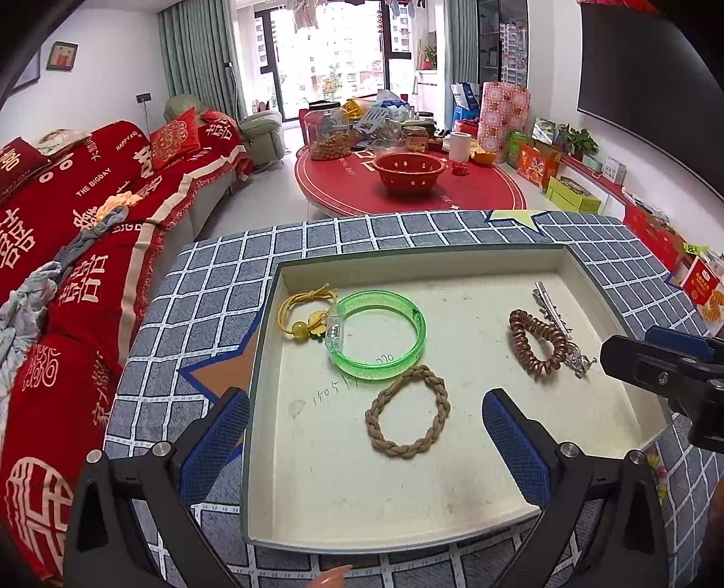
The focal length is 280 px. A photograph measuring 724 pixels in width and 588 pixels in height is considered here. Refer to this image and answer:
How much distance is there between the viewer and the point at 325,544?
0.114 meters

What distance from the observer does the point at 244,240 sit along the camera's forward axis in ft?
1.071

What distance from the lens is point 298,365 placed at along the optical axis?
0.655ft

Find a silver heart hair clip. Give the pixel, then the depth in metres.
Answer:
(556, 320), 0.203 metres

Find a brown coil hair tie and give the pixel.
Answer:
[536, 344]

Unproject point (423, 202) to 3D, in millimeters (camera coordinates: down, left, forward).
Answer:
(-253, -138, 616)

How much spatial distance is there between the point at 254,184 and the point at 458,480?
2319 mm

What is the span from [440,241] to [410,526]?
0.275 metres

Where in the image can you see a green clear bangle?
[378, 335]

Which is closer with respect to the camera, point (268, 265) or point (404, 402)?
point (404, 402)

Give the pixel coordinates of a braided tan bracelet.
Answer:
[407,419]

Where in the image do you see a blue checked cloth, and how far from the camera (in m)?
[204,290], 0.273 m

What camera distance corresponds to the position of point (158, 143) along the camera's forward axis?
4.153 feet

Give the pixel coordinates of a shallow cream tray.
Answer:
(453, 529)

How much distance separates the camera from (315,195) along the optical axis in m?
0.682

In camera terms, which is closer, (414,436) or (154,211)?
(414,436)

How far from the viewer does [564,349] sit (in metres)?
0.169

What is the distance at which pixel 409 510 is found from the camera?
12.7 centimetres

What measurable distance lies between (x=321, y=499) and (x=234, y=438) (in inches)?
3.12

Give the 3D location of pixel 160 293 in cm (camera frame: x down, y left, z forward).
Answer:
(-1.9, 24.4, 26.8)

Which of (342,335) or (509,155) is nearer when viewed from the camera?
(342,335)

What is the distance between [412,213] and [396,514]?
1.063 feet

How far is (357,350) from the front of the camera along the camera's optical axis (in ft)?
0.672
